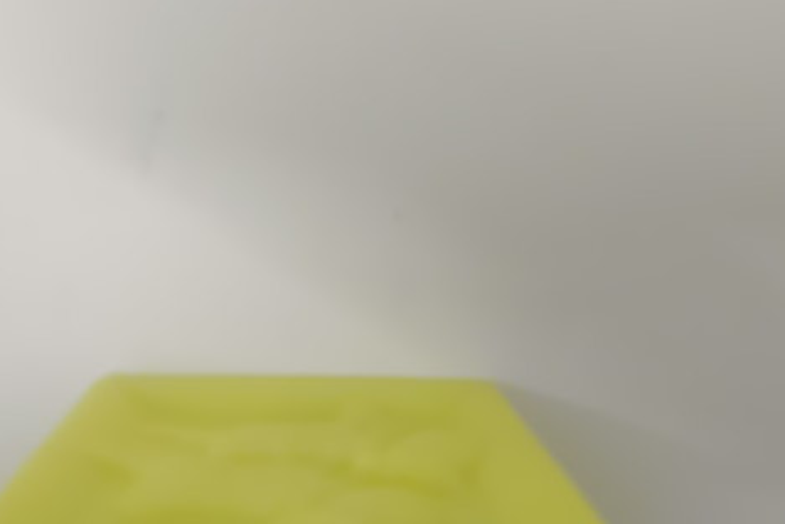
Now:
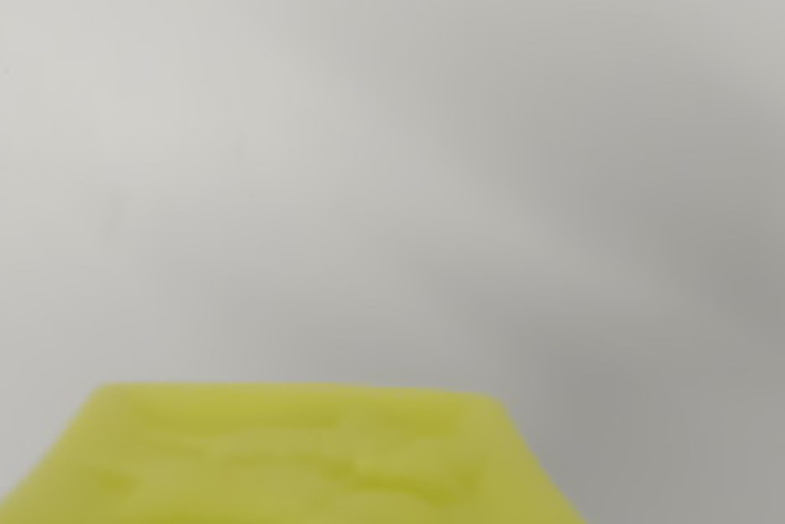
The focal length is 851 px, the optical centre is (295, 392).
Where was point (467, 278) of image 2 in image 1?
[712, 459]
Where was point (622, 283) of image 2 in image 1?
out of view
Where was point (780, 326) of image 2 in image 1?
out of view
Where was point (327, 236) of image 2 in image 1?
[373, 362]
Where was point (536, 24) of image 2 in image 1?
out of view
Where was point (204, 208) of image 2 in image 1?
[70, 295]
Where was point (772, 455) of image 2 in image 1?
out of view
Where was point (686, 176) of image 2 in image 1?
out of view
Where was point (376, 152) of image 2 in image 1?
[501, 156]
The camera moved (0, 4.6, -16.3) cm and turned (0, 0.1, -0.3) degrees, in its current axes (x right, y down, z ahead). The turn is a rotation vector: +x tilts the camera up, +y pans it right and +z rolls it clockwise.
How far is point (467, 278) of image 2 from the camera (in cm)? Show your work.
Same point in image 1: (712, 459)
Lens distortion: small
Without the rotation = (712, 459) rotated by (0, -0.1, 0.3) degrees = (710, 461)
Parallax in x = 710 - 467 = 243 px
Pixels from centre = 710 - 295 = 415 px
Depth = (focal length × move right - pixels from centre × move ahead) / parallax = (851 × 0 - 415 × (-16.3)) / 243 = (0 - (-6764.5)) / 243 = 6764.5 / 243 = 27.8 cm
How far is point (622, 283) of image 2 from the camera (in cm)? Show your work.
Same point in image 1: out of view, so can't triangulate
Estimated depth ≈ 27.9 cm
